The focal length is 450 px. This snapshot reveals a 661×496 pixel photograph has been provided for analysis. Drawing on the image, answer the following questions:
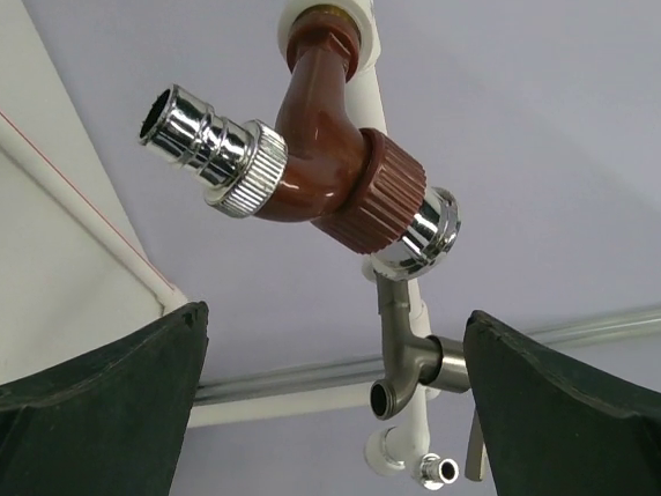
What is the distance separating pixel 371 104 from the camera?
0.230 m

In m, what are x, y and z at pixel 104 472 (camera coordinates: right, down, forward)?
(-0.043, 0.043, 0.086)

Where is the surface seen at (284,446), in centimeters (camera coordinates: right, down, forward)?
(-6.5, 28.5, 64.3)

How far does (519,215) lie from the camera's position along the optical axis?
63.1 centimetres

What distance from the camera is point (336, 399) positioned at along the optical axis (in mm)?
534

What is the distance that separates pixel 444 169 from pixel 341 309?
0.889 ft

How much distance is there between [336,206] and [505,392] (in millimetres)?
67

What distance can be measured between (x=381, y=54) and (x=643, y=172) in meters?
0.383

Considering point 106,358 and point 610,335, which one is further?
point 610,335

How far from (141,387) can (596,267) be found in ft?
2.330

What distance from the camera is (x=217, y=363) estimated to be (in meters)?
0.796

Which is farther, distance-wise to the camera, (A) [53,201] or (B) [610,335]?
(B) [610,335]

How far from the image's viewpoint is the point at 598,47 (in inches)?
20.86

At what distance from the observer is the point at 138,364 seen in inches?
3.91

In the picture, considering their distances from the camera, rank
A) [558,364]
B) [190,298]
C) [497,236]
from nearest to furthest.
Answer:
1. [558,364]
2. [497,236]
3. [190,298]

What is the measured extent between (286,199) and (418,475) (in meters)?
0.285

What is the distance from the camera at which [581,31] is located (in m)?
0.524

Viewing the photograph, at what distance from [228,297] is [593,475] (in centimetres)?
69.6

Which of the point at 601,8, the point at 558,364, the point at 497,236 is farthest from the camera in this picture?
the point at 497,236

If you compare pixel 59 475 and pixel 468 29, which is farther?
pixel 468 29

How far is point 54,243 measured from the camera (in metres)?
0.522

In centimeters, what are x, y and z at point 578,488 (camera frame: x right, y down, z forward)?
(4.1, 4.0, 7.3)

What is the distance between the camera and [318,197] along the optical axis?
0.124 m
